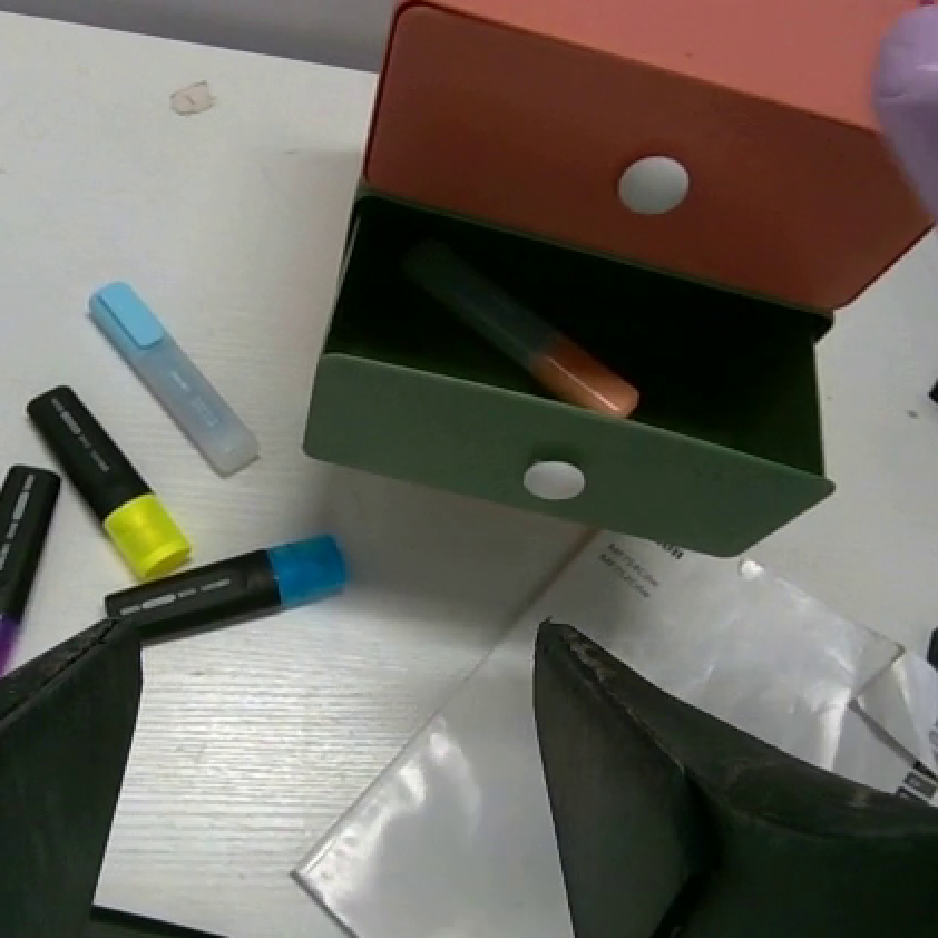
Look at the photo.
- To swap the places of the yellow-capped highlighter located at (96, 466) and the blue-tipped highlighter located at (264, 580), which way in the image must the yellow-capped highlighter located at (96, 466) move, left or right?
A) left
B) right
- B
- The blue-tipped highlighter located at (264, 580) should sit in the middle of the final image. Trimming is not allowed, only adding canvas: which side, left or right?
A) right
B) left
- B
